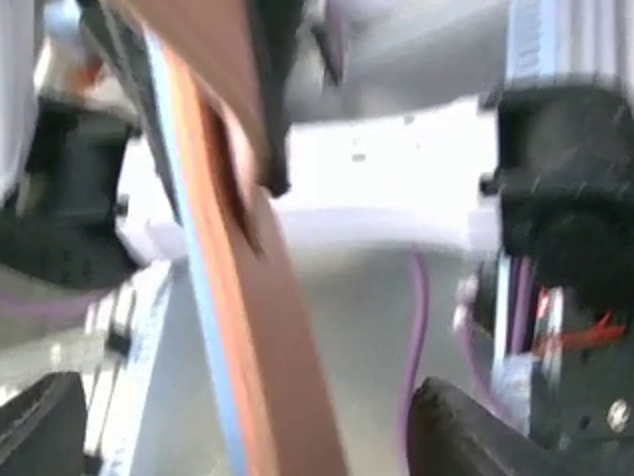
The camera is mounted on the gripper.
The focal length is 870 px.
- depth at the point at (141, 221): 44 cm
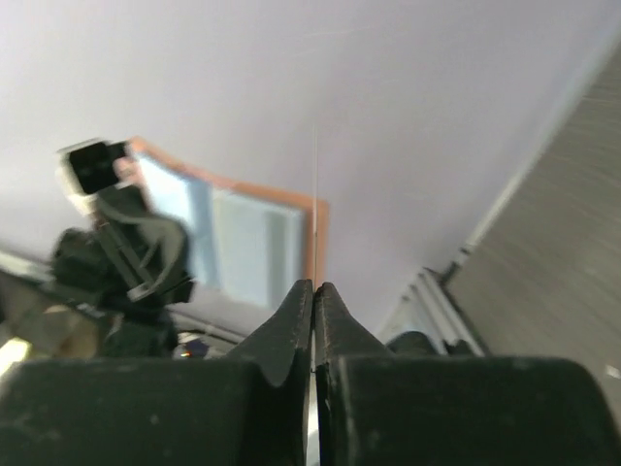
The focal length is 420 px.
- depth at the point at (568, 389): 3 cm
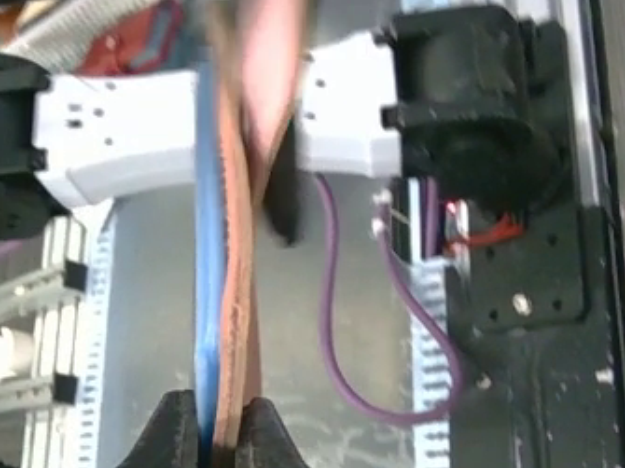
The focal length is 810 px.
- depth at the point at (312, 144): 42 cm
